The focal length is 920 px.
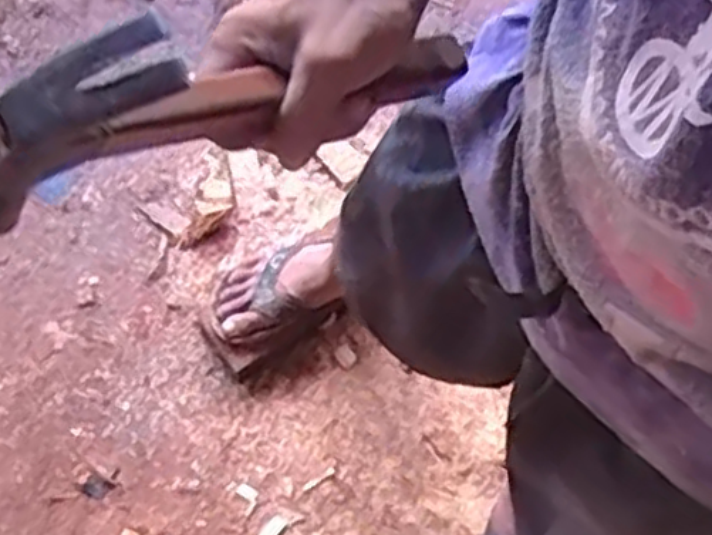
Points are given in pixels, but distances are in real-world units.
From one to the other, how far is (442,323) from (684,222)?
1.255ft

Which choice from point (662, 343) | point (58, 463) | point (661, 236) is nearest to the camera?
point (661, 236)

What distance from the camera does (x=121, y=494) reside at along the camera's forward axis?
1268 millimetres

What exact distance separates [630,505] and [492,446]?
735 millimetres

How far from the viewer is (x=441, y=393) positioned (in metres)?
1.330

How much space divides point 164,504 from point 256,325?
281mm

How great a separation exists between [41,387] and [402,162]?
858 mm

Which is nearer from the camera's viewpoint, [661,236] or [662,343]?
[661,236]

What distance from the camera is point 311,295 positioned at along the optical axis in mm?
1268

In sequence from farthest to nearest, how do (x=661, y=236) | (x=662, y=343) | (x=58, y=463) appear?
(x=58, y=463) → (x=662, y=343) → (x=661, y=236)

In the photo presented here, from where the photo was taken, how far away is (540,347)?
0.529 m

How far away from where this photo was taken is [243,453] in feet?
4.269

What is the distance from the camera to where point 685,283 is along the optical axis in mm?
363

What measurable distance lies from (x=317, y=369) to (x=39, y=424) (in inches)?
16.30

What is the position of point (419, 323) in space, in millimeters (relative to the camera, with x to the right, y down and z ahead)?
(52, 47, 769)

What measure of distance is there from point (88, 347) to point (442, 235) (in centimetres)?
87.1

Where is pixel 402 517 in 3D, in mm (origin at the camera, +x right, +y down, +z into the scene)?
(63, 344, 1268)

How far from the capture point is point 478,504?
4.197ft

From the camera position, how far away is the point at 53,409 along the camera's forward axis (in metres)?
1.322

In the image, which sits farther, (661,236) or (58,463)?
(58,463)

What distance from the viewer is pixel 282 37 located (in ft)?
1.394

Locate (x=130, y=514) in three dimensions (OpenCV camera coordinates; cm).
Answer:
(-31.6, 34.4, 126.0)
